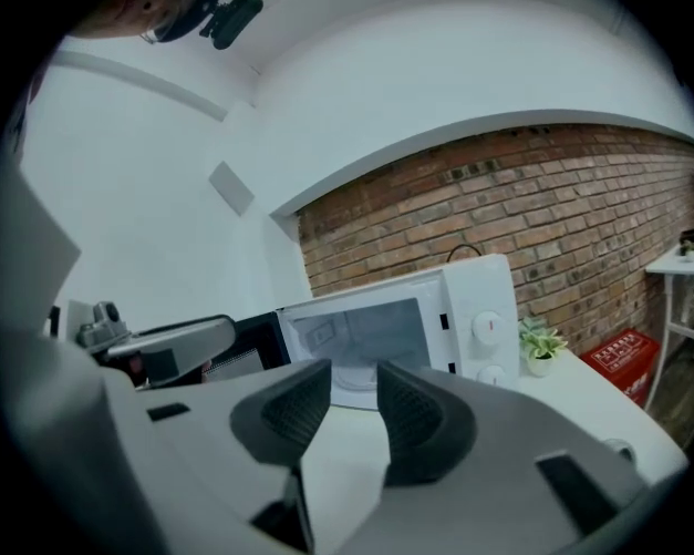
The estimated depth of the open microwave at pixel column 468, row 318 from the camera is 16.5 cm.
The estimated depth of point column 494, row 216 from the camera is 43.0 cm.
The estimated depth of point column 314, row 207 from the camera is 75.4 cm.
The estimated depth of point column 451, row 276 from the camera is 17.5 cm.
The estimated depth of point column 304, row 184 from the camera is 58.6 cm.
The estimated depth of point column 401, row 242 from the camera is 58.4 cm.
